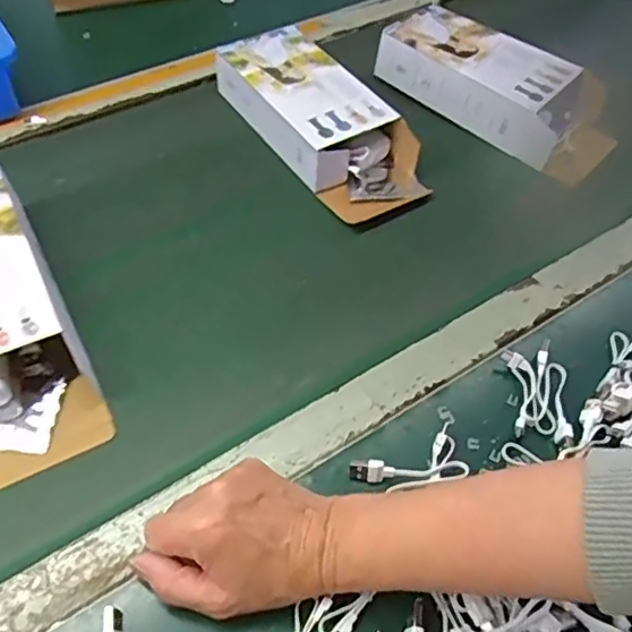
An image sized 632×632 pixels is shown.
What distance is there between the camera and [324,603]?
36.7 cm

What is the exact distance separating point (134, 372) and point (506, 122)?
424 millimetres

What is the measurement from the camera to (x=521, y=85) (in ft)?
2.09

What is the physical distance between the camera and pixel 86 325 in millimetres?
550

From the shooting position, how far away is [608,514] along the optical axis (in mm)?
281

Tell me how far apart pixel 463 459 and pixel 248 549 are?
0.539 feet

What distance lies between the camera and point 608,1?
0.81 metres

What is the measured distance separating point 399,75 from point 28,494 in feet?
1.77

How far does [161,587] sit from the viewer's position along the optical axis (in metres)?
0.36

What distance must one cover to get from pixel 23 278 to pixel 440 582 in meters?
0.34

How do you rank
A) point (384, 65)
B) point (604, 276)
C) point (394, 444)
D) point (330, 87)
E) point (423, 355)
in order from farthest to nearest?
point (384, 65)
point (330, 87)
point (604, 276)
point (423, 355)
point (394, 444)

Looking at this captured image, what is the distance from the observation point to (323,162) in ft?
1.90

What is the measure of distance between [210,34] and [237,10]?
0.08 meters

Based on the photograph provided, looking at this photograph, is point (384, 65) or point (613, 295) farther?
point (384, 65)

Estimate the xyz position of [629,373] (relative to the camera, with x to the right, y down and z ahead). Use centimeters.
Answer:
(22.3, 4.1, 45.7)

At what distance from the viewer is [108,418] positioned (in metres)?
0.45

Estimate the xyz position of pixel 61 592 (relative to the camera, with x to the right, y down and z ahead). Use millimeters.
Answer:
(-150, 164, 379)

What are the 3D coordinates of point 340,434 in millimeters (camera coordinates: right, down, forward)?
(17, 82, 447)

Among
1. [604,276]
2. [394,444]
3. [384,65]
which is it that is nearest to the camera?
[394,444]

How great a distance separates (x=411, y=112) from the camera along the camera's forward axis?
694mm

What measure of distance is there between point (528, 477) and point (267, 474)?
0.484 ft

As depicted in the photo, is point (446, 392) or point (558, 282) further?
point (558, 282)

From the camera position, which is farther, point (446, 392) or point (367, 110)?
point (367, 110)
